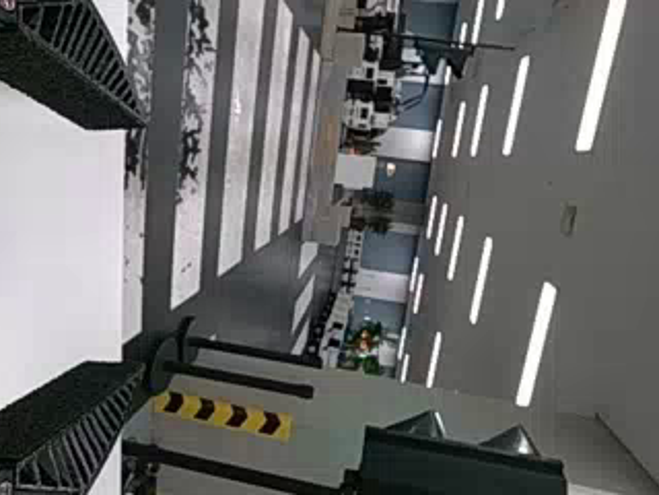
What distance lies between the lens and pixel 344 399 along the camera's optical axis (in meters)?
2.792

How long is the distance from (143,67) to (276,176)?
2742 millimetres

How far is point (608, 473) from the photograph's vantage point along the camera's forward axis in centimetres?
240.4

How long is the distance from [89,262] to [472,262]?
23.430 ft

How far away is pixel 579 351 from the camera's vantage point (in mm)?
3360

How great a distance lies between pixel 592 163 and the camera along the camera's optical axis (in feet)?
11.905

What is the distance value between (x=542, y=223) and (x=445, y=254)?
203.16 inches

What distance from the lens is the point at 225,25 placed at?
8.917 feet

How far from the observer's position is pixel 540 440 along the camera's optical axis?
2.627 meters

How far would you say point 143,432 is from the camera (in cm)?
240.4

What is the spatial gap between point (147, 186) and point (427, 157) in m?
12.622

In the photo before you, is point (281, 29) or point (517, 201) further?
point (517, 201)

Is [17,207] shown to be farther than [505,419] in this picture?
No

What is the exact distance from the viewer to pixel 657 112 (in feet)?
9.366

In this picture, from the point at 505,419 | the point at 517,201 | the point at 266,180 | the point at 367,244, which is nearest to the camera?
the point at 505,419

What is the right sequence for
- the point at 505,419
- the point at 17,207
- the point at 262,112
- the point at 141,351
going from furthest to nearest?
the point at 262,112
the point at 505,419
the point at 141,351
the point at 17,207

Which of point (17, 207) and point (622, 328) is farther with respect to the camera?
point (622, 328)

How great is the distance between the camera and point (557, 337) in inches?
148.75

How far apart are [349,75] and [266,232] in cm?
525.4

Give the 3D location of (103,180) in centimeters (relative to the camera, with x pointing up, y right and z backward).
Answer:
(8.5, -28.7, -55.0)

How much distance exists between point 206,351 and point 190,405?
2.431 ft

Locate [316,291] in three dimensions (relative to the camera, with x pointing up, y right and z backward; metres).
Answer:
(-0.971, -0.312, -9.834)

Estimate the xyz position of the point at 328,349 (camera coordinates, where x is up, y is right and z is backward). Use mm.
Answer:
(-2197, -40, -9655)
